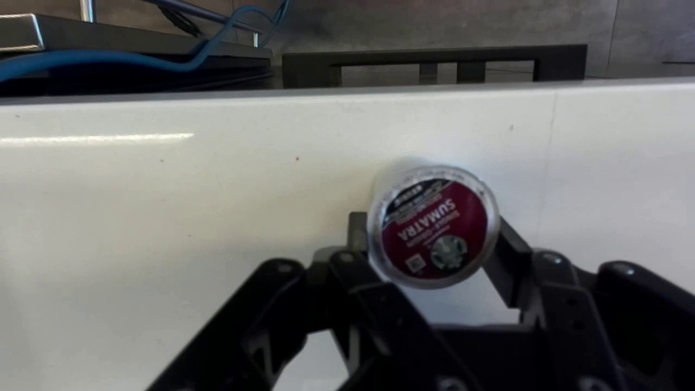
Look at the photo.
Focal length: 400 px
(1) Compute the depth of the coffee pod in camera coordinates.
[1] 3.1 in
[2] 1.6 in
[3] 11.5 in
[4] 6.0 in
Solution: 4
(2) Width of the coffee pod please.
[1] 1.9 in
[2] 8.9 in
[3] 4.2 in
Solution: 1
